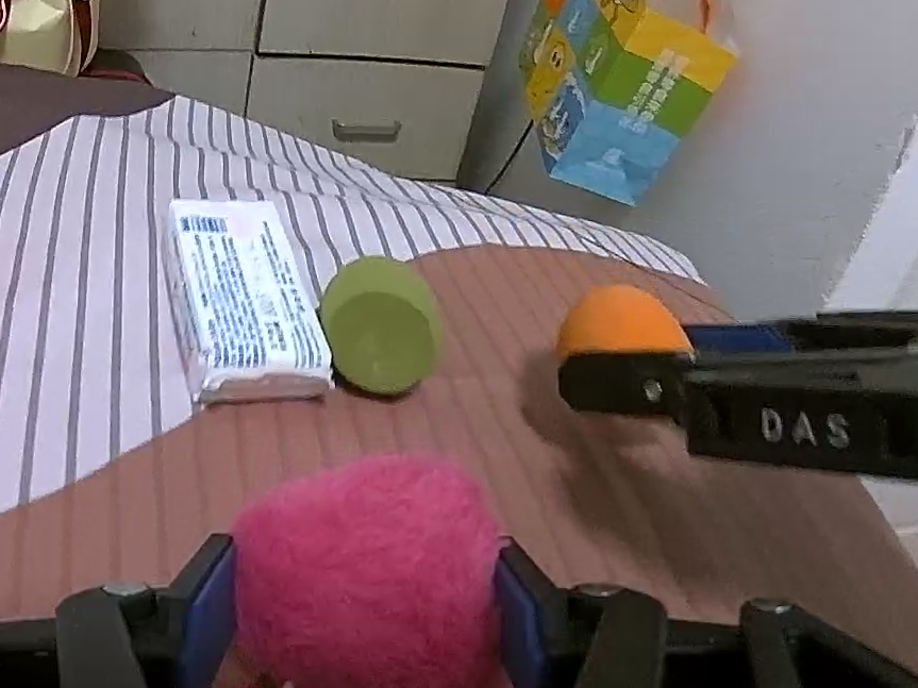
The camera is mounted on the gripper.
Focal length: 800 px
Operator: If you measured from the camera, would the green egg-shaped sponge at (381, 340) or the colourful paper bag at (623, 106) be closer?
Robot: It looks like the green egg-shaped sponge is nearer.
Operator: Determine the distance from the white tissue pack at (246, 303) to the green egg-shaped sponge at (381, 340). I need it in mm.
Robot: They're about 43 millimetres apart.
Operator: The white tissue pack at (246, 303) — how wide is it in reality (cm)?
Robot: Around 4.6 centimetres, I'd say.
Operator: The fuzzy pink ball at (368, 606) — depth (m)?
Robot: 0.129 metres, roughly.
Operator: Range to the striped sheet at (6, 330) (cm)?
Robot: That's 24.4 centimetres.
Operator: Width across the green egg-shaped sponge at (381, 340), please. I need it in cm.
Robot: Just about 3.6 centimetres.
